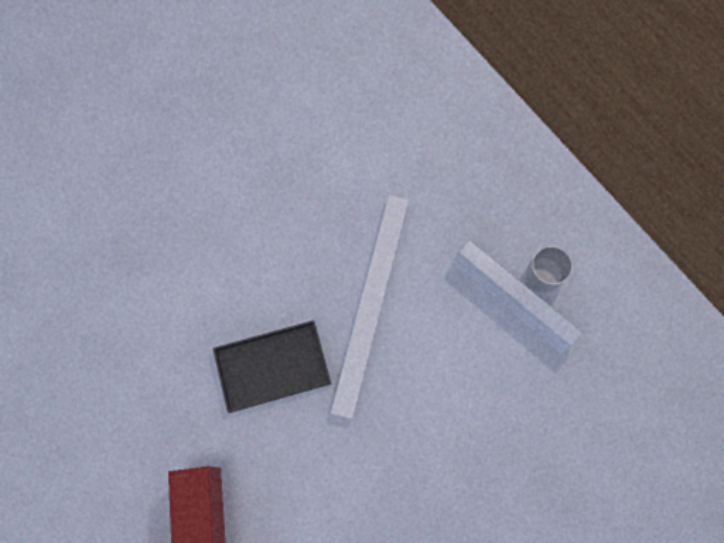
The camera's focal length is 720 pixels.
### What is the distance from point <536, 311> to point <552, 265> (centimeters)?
6.1cm

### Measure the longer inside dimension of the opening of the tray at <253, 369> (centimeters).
8.1cm

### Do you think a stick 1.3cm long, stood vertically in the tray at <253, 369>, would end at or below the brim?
No

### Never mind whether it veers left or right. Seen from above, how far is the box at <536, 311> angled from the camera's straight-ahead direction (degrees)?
48 deg

